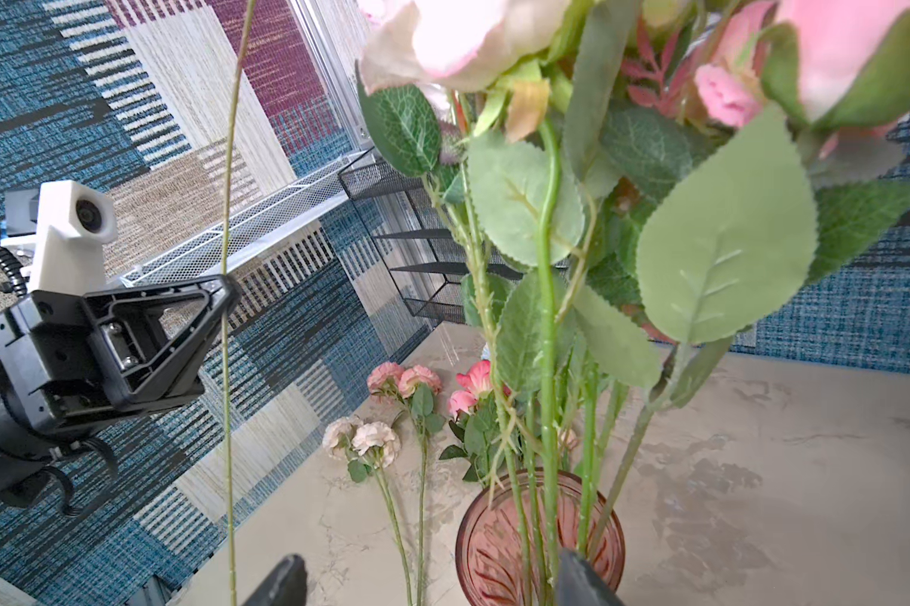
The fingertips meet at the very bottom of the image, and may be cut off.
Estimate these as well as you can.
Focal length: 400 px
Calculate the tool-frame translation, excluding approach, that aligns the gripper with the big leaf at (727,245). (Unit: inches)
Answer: right 3.4 in, up 2.4 in
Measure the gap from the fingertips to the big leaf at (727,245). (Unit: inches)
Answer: ~4.7 in
